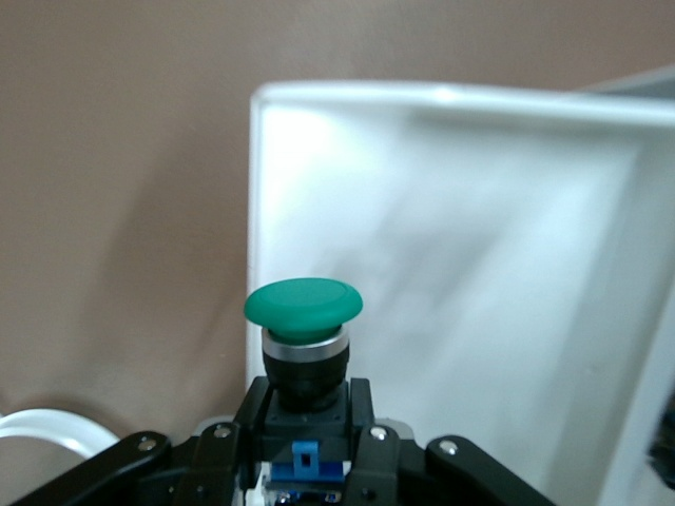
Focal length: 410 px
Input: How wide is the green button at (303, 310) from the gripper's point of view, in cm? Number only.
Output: 3.6
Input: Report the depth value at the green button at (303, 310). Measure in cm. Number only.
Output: 12.6
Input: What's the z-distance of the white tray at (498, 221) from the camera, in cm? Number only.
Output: 26.8
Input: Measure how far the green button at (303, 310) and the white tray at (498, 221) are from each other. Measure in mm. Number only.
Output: 187
